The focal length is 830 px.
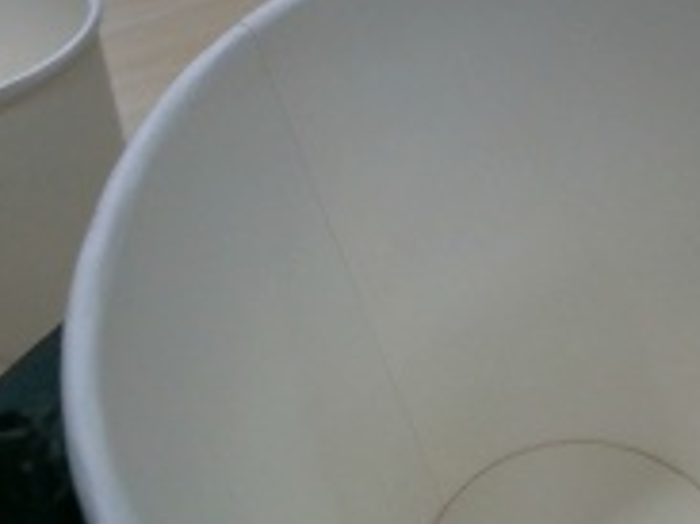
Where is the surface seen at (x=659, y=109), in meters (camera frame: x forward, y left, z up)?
(0.103, -0.040, 0.020)

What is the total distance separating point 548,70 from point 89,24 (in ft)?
0.446

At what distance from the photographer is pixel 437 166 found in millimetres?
112

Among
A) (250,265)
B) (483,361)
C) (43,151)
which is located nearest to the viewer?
(250,265)

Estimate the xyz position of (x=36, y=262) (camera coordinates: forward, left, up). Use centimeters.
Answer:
(22.5, 7.7, 0.0)

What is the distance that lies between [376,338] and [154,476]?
59mm

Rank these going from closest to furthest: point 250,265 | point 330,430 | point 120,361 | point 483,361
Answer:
point 120,361 < point 250,265 < point 330,430 < point 483,361

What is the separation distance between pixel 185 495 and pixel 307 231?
0.037m

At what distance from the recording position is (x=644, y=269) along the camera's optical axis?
0.126 meters

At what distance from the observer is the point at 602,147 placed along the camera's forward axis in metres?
0.112

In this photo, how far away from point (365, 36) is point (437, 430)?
0.082m

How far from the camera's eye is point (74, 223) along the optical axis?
0.224 meters

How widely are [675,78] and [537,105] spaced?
0.060ft

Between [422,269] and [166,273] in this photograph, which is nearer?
[166,273]

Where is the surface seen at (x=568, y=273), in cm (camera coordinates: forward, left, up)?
(13.2, -3.6, -0.2)

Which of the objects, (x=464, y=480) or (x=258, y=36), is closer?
(x=258, y=36)

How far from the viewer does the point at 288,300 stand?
0.102 meters

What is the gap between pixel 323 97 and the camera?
97 mm

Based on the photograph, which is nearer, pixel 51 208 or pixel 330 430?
pixel 330 430

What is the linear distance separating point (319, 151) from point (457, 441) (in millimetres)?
79

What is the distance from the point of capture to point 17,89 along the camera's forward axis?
0.629ft

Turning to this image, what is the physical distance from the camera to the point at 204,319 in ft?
0.290

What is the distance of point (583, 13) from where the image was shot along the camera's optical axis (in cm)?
9.6
